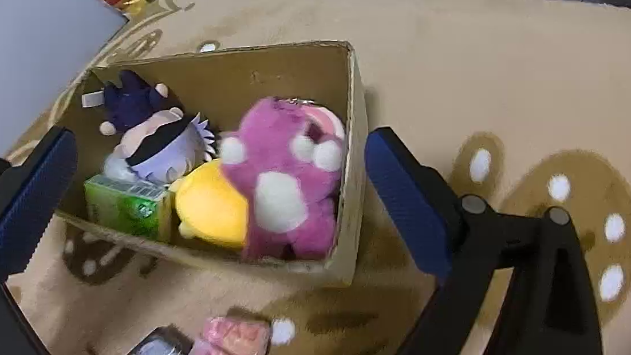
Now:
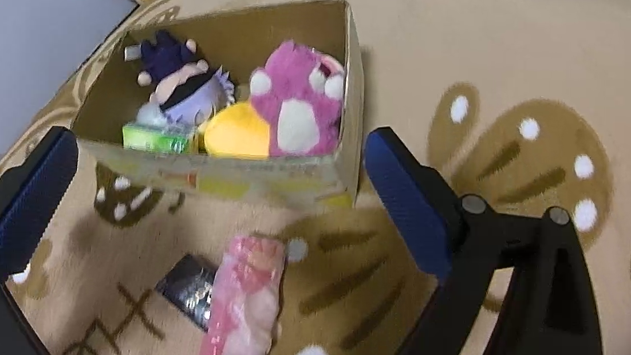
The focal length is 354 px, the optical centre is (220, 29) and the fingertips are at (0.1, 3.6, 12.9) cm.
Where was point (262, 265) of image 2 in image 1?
[240, 351]
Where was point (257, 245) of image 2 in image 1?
[235, 329]
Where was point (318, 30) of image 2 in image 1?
[314, 75]
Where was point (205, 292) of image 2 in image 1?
out of view
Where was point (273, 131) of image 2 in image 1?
[250, 206]
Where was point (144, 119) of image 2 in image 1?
[110, 172]
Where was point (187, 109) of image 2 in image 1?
[157, 165]
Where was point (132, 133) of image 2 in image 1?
[95, 190]
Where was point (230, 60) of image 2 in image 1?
[209, 106]
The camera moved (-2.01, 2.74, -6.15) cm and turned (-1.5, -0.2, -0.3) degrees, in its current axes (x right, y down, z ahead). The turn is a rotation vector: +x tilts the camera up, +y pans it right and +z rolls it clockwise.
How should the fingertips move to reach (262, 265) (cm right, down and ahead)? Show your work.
Match in image 1: (240, 351)
Lens distortion: too large to triangulate
Depth by eye ≈ 23.0 cm
Right of the camera ≈ 3.3 cm
Down from the camera ≈ 18.3 cm
From the fingertips = (right, down, depth) - fingertips = (3.3, 18.3, 23.0) - (0.1, 3.6, 12.9) = (3.2, 14.7, 10.1) cm
Would closing now pinch that exact spot? no
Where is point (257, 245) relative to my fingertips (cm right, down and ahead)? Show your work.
Match in image 1: (235, 329)
Lens distortion: too large to triangulate
Depth by eye ≈ 24.4 cm
Right of the camera ≈ 3.0 cm
Down from the camera ≈ 17.2 cm
From the fingertips = (right, down, depth) - fingertips = (3.0, 17.2, 24.4) - (0.1, 3.6, 12.9) = (2.9, 13.6, 11.5) cm
Would closing now pinch that exact spot? no
